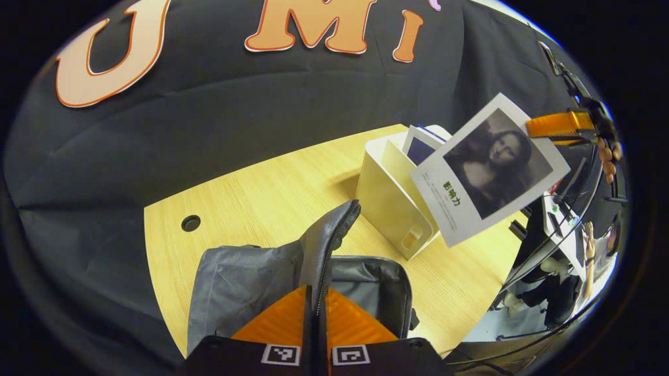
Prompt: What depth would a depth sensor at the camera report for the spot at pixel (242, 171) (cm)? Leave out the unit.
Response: 56.9

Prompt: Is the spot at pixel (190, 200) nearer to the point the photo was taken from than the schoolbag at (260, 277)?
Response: nope

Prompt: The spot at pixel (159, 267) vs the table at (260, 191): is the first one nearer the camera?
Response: yep

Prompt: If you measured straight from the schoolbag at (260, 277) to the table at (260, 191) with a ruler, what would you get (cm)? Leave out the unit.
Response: 26.8

